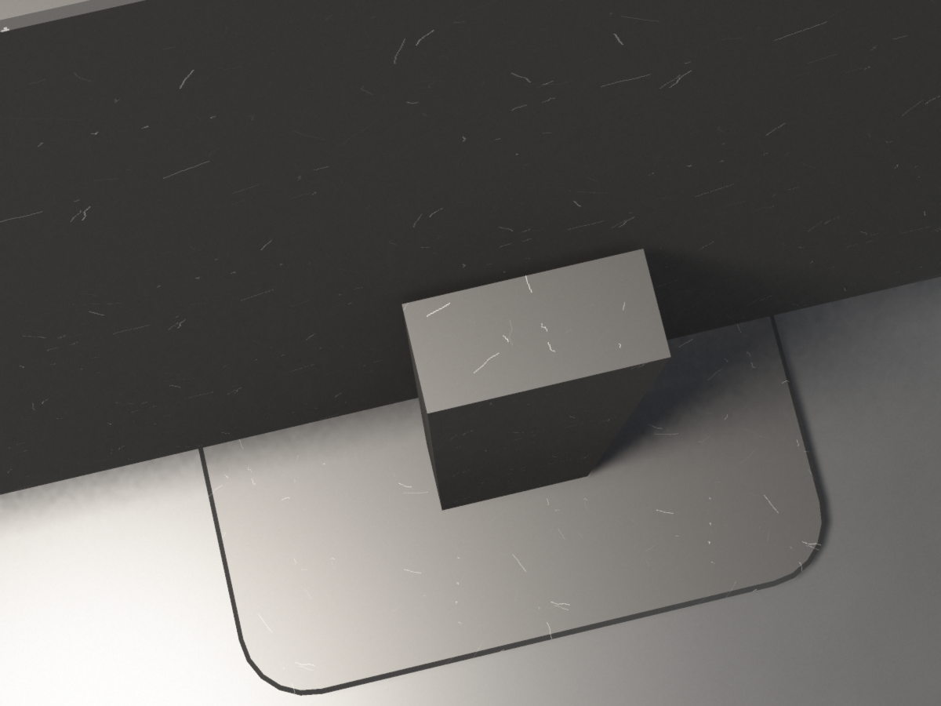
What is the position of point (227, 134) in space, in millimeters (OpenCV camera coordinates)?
(-35, -31, 257)

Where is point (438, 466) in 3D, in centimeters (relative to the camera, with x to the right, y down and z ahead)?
(-0.9, 3.2, 50.7)

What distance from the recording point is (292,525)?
2.163ft

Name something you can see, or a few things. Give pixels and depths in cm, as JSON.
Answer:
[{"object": "monitor", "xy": [512, 257], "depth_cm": 38.4}]

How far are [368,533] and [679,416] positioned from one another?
123 millimetres

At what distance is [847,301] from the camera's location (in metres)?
0.684

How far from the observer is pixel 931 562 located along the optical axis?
0.668 meters

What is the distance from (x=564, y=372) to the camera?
1.298 feet

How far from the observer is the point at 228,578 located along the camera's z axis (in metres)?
0.657

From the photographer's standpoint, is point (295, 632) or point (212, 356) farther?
point (295, 632)

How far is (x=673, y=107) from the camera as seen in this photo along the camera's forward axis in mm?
298

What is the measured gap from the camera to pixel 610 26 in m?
0.250

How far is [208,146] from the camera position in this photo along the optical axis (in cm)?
26.0

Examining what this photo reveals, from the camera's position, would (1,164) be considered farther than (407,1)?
Yes

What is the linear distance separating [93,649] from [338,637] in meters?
0.091

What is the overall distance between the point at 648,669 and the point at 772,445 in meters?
0.094

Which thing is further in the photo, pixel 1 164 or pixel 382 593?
pixel 382 593

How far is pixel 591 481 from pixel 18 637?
218 mm
